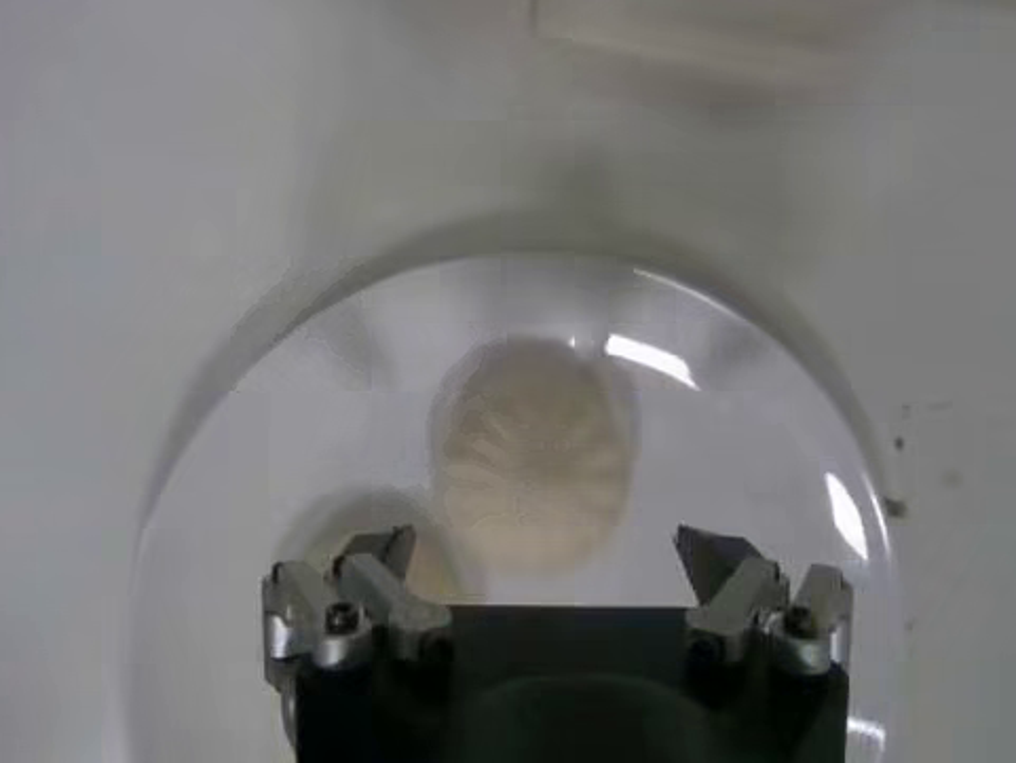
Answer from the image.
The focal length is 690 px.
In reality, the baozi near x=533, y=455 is 8.6cm wide.
